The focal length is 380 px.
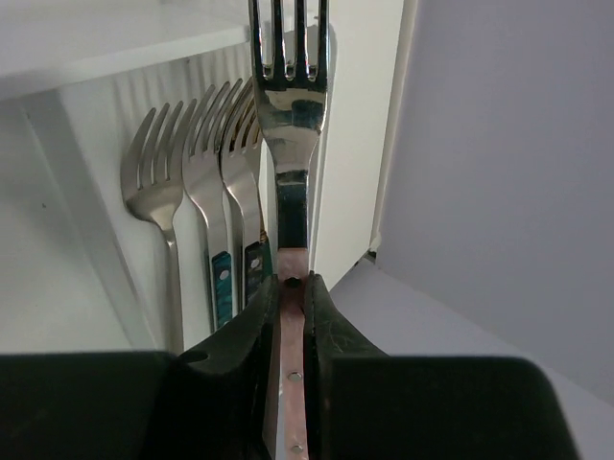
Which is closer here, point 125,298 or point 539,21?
point 125,298

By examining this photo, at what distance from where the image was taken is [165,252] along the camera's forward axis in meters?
0.169

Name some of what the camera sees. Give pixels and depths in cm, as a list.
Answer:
- fork (290, 144): 11.3 cm

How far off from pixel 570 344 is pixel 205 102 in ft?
1.323

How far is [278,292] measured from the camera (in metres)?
0.121

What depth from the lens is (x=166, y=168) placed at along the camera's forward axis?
0.496ft

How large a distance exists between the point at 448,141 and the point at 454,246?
12.0cm

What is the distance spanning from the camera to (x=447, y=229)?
394 millimetres

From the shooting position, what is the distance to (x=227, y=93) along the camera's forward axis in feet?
0.525

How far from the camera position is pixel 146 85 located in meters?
0.128

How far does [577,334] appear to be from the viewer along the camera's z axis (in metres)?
0.357

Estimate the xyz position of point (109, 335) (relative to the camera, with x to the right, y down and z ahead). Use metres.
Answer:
(-0.085, 0.044, 0.160)

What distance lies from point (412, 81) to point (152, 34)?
0.884 feet

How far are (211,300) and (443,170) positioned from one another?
250 mm

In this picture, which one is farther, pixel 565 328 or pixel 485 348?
pixel 485 348

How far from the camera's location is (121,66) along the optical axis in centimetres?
9.1

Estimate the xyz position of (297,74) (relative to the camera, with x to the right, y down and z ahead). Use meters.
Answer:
(-0.003, -0.045, 0.107)

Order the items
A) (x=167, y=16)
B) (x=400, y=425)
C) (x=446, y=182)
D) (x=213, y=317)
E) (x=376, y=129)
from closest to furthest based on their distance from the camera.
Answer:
(x=400, y=425), (x=167, y=16), (x=213, y=317), (x=376, y=129), (x=446, y=182)
